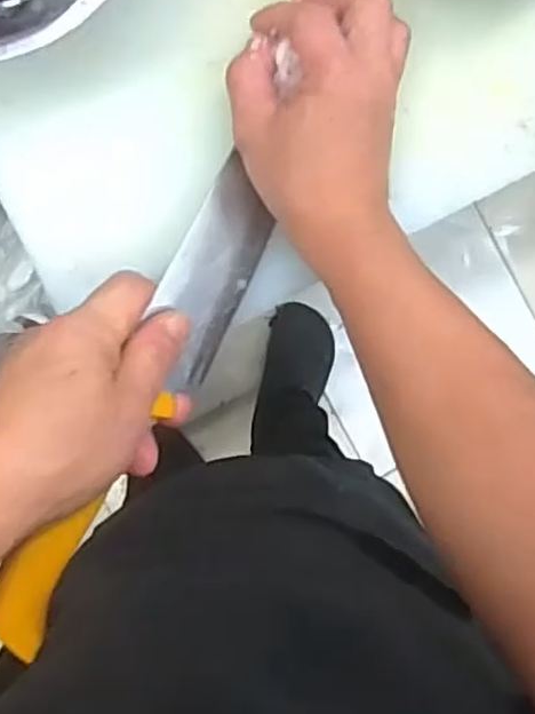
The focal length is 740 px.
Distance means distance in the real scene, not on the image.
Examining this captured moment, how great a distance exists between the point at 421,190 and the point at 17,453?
0.247m

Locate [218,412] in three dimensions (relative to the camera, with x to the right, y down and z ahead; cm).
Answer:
(-8.1, 8.9, 129.1)

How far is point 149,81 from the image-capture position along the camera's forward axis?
1.267ft

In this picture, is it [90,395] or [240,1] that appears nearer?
[90,395]

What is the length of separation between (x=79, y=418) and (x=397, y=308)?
14.4cm

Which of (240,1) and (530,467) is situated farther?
(240,1)

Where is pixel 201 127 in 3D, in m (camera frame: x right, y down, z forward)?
(-0.036, -0.125, 0.393)

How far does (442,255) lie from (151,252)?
1.013 metres

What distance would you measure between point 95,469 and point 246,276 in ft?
0.426

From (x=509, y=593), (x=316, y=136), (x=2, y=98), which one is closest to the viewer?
(x=509, y=593)

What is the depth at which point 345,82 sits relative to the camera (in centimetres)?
32.2

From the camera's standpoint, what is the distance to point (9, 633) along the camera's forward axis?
0.356m

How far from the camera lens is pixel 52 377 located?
314 millimetres

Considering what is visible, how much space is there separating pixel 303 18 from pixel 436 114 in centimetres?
11.2

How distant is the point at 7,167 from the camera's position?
0.379 m

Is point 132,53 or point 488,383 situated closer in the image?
point 488,383

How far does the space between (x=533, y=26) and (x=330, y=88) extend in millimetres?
158

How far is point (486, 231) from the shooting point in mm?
1303

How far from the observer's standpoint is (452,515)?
310mm

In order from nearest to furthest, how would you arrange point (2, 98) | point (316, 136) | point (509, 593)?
point (509, 593), point (316, 136), point (2, 98)

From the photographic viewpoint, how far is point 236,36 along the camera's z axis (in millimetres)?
385

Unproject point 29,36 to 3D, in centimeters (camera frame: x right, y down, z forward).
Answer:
(-10.6, -14.2, 31.7)

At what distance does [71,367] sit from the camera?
31.6 centimetres
